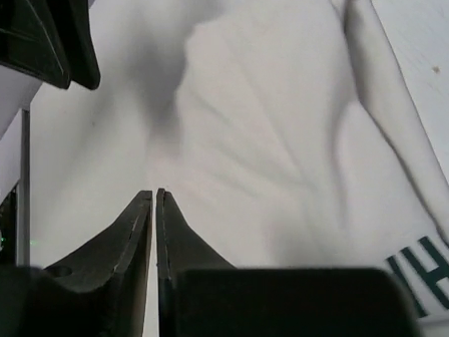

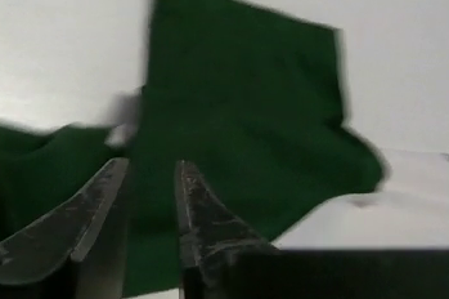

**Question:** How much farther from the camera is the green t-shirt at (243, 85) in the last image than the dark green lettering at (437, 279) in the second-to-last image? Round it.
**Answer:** 0.19 m.

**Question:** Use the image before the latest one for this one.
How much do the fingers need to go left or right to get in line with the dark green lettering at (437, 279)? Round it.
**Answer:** Right: 0.12 m.

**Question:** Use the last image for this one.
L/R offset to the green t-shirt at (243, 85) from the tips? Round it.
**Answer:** Right: 0.06 m.

